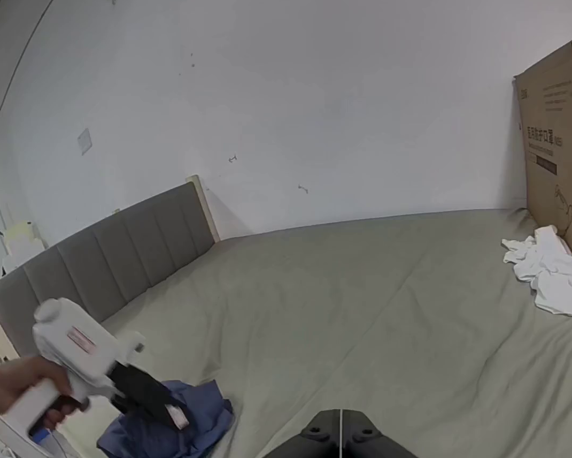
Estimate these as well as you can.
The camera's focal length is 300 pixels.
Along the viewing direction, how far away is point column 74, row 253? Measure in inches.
Its depth is about 39.6in.
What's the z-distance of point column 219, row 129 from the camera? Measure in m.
Roughly 1.476m.
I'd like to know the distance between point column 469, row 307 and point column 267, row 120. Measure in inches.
About 45.2in apart.
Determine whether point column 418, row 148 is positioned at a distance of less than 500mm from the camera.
no
